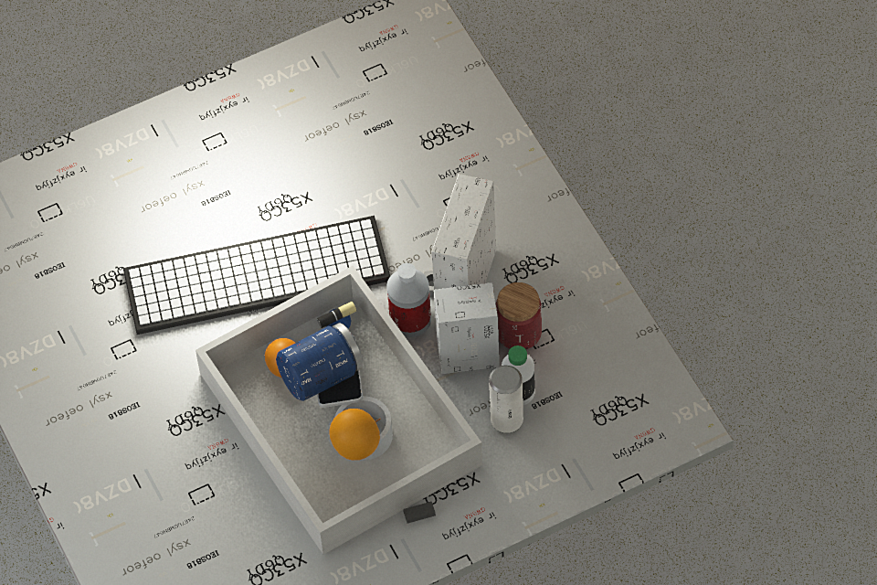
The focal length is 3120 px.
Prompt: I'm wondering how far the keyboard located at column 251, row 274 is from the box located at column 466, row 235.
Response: 1.4 ft

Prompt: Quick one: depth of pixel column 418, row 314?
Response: 16.8 ft

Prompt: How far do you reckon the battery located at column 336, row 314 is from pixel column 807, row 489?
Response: 3.6 ft

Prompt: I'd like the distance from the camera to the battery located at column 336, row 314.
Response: 16.8 ft

